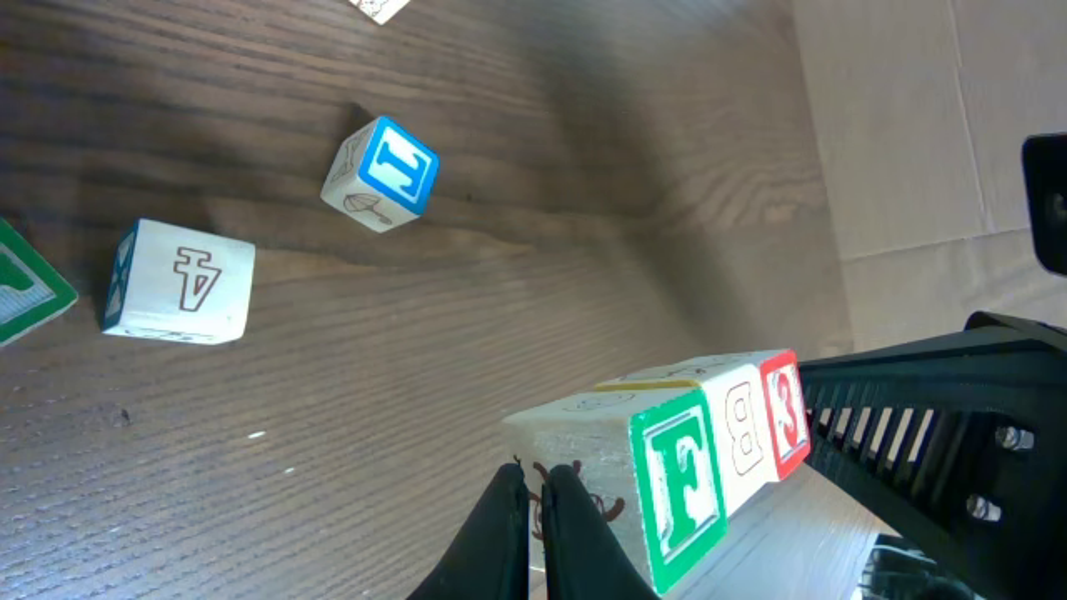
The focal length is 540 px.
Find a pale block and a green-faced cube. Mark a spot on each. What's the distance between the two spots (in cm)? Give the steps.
Pale block: at (384, 172), depth ≈ 20.3 cm
Green-faced cube: at (39, 294), depth ≈ 12.7 cm
Offset in the image plane ≈ 7.7 cm
Depth offset = 20.3 - 12.7 = 7.6 cm
Distance = √(offset in the image plane² + depth offset²) = √(7.7² + 7.6²) = 10.8 cm
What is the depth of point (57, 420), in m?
0.15
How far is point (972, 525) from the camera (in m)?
0.14
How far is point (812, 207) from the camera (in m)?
0.72
